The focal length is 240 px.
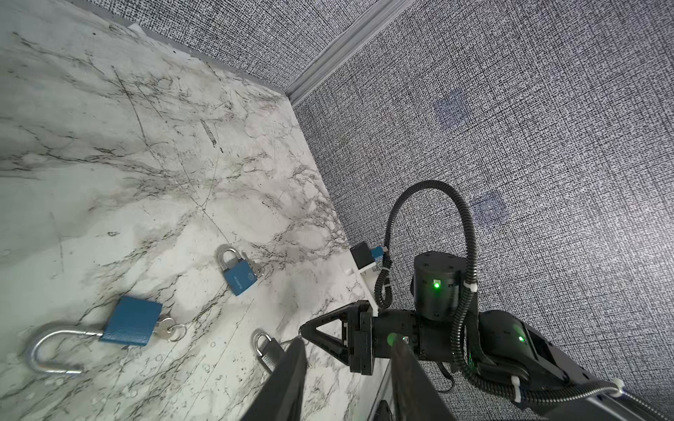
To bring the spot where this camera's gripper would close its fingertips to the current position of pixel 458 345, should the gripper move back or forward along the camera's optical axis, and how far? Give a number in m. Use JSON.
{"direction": "forward", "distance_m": 0.160}

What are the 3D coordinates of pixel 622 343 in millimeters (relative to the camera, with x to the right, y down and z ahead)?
(567, 247, 485)

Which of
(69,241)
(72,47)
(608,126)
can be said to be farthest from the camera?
(608,126)

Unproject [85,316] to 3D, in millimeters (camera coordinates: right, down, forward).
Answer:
(-230, 82, 206)

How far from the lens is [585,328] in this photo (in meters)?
0.508

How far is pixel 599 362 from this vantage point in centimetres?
50.7

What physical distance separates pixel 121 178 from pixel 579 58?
759mm

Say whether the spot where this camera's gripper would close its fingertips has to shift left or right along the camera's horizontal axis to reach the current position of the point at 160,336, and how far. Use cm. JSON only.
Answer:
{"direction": "left", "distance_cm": 19.1}

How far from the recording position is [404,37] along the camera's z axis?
0.571m

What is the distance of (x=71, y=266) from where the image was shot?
0.211m

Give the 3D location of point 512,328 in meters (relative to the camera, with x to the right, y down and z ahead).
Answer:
(0.193, 0.123, 0.275)

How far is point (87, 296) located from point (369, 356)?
0.278m

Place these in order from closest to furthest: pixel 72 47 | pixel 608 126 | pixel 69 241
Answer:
pixel 69 241 < pixel 72 47 < pixel 608 126

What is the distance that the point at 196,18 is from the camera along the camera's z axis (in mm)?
414

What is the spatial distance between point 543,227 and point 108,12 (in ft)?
2.731

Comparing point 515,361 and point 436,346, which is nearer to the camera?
point 515,361

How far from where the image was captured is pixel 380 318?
30.5 cm

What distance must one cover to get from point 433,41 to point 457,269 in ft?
1.720

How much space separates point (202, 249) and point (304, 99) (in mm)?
545

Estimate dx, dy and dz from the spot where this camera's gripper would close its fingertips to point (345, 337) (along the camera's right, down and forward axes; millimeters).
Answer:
(-1, 98, 213)

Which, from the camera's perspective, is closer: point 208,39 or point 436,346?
point 436,346

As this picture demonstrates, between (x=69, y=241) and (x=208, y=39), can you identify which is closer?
(x=69, y=241)

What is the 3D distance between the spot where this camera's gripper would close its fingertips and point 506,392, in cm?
24.3

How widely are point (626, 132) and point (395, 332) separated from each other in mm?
555

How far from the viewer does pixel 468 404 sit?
64.0 centimetres

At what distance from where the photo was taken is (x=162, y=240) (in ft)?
0.905

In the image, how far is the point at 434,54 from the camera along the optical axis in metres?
0.550
